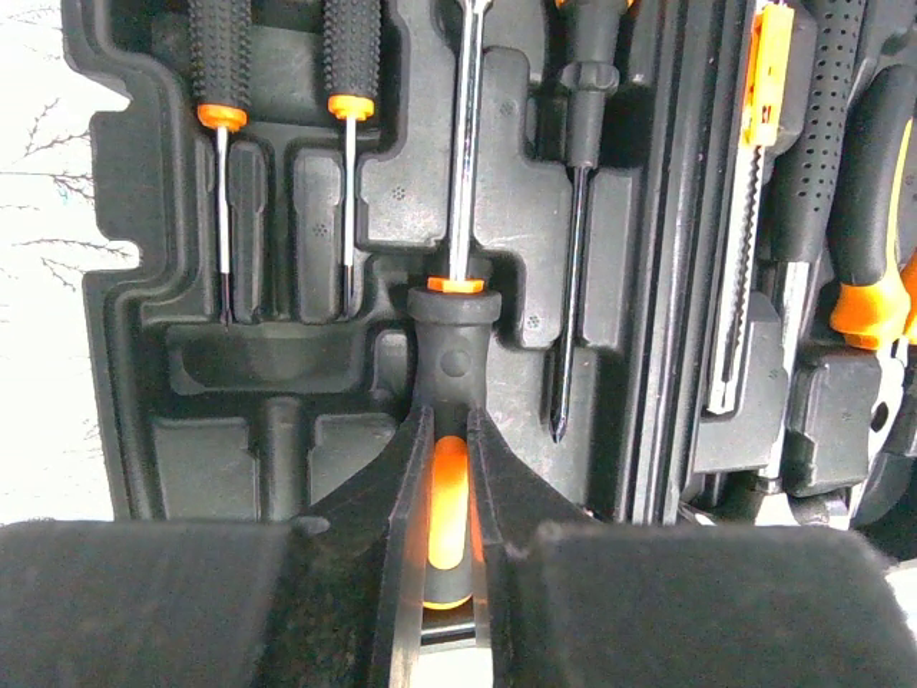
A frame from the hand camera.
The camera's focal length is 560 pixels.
**If you want to line up with the long-shaft screwdriver at (221, 22), is it a left or a right move? Tell me briefly.**
Should be left.

**How much approach distance remains between the fingertips and the long-shaft screwdriver at (221, 22)? (in inches) Tell me briefly.**
Around 2.0in to go.

**Determine the axial distance between the fingertips and the large screwdriver at (591, 75). (in inches) Answer in a sentence.**
That'd be 2.3in.

**Robot, how far are your fingertips from the tool case at (247, 419)? (in inches) Tell me briefly.**
Close to 2.1in.

